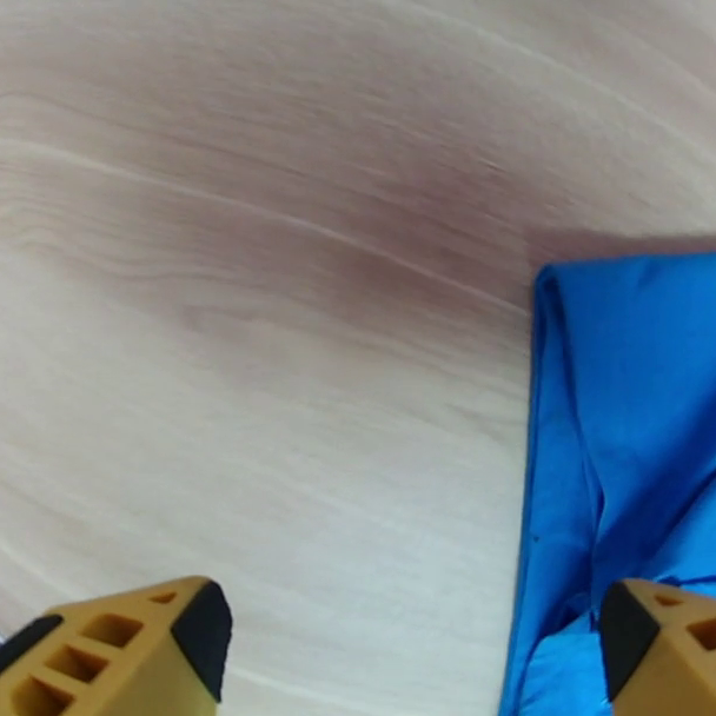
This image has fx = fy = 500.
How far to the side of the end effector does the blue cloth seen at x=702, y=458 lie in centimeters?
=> Right 11 cm.
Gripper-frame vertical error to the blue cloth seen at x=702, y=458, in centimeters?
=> Down 2 cm.
